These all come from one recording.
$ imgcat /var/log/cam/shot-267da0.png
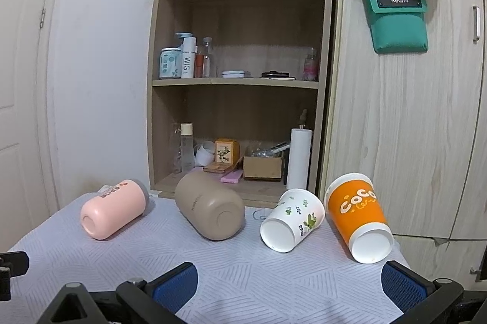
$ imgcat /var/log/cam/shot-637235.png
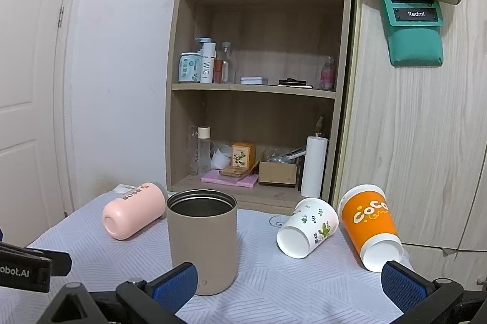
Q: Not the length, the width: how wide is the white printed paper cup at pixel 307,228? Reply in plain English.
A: About 6.0 cm, judging by the image.
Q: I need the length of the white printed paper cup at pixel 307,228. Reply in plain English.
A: Around 10.2 cm, longest side.
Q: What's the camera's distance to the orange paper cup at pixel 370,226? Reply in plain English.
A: It's roughly 39.8 cm from the lens.
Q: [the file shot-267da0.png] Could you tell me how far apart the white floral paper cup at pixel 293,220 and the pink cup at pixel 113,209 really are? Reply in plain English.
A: About 25.8 cm apart.
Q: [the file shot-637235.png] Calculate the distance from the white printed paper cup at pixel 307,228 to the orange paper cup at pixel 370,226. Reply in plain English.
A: approx 9.2 cm
